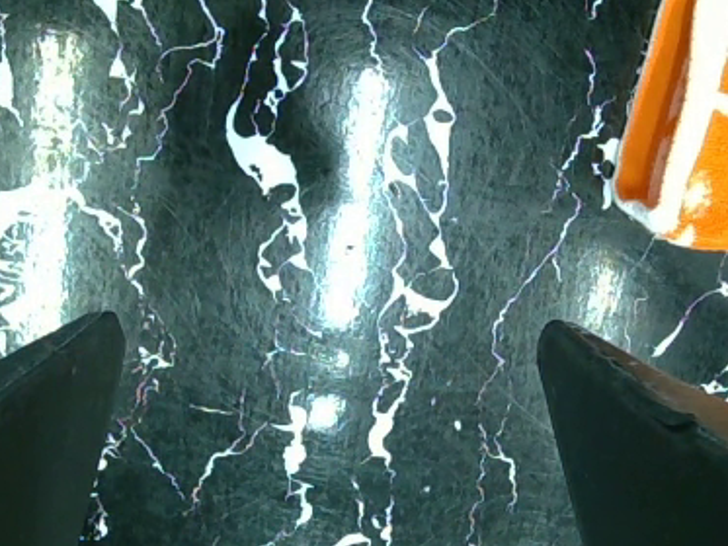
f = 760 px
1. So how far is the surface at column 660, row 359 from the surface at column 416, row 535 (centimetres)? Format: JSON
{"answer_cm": 12.2}
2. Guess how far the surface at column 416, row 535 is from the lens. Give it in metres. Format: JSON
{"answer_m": 0.317}
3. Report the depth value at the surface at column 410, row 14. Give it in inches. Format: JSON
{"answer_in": 9.9}
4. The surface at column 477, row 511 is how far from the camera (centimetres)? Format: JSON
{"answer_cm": 31.9}
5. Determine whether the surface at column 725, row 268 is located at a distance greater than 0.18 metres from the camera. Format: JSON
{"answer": true}
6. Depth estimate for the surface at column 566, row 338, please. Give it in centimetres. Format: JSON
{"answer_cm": 13.7}
